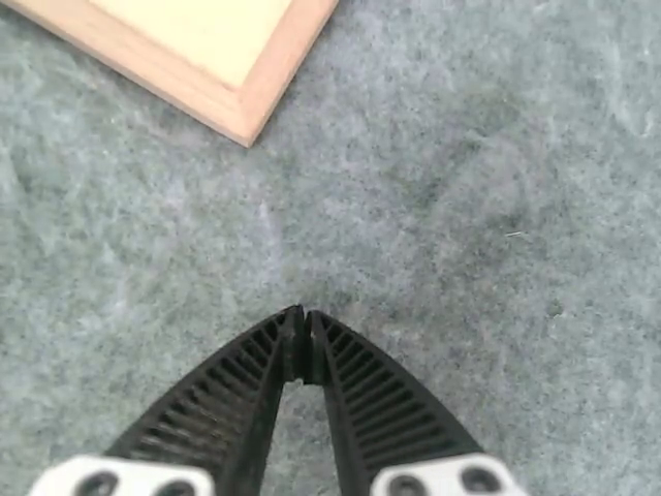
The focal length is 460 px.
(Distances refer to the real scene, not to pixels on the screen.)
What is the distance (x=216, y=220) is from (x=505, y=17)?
0.370ft

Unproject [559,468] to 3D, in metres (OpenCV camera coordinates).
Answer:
(0.068, 0.069, 0.146)

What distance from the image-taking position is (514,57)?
151 mm

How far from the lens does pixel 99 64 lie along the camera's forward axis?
4.94 inches

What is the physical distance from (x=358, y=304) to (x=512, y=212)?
58mm

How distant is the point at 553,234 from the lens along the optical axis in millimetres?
150

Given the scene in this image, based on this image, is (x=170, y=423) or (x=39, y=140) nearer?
(x=170, y=423)

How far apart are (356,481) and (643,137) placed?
151mm

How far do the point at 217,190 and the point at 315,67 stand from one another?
0.05m

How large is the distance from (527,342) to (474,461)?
8.3 cm

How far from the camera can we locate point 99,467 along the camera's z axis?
0.226 ft

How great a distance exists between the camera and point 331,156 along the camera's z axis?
13.8cm

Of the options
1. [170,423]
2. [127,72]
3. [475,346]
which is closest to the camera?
[170,423]

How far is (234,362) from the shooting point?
0.10 meters

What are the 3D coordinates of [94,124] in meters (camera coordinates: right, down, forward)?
(-0.066, -0.033, 0.125)

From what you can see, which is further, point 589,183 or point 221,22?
point 589,183

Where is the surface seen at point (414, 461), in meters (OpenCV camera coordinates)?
(0.012, 0.035, 0.076)

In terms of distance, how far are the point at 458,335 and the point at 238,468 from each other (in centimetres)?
8.5

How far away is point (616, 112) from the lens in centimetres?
15.8

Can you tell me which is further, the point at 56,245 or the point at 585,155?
the point at 585,155

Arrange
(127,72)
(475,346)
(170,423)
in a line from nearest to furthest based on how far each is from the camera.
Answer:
(170,423), (127,72), (475,346)

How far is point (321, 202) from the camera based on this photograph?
13.6 cm

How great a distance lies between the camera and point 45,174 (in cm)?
12.2
